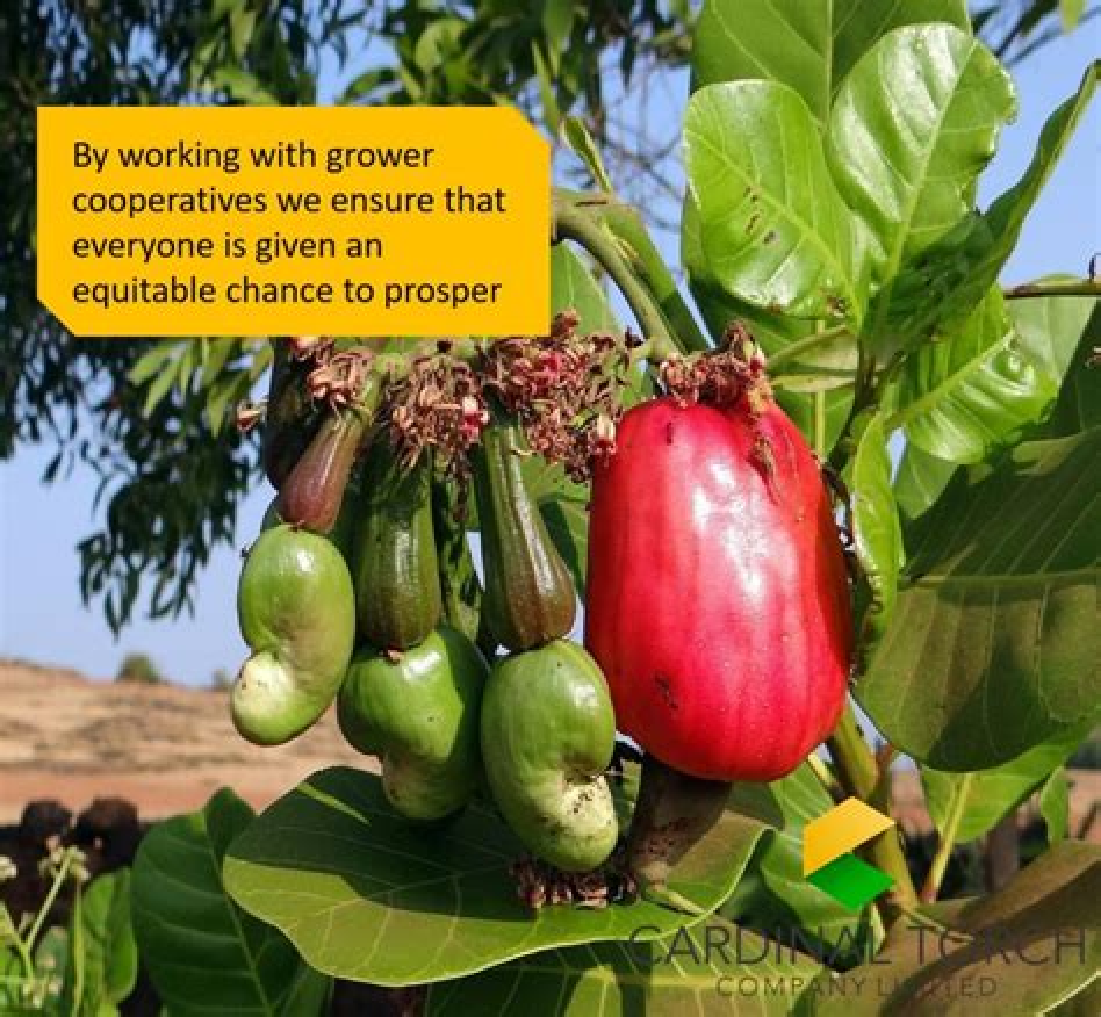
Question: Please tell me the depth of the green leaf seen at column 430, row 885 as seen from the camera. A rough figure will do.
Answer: Somewhere near 49 cm.

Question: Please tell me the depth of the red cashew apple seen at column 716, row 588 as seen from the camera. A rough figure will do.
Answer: Somewhere near 45 cm.

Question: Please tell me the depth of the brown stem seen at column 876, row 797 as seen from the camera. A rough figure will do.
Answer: Somewhere near 57 cm.

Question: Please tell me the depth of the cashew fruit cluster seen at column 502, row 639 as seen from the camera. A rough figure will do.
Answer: Somewhere near 45 cm.

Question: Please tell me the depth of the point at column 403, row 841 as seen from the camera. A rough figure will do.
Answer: Somewhere near 51 cm.

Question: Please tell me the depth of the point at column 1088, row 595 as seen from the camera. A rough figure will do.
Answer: Somewhere near 49 cm.

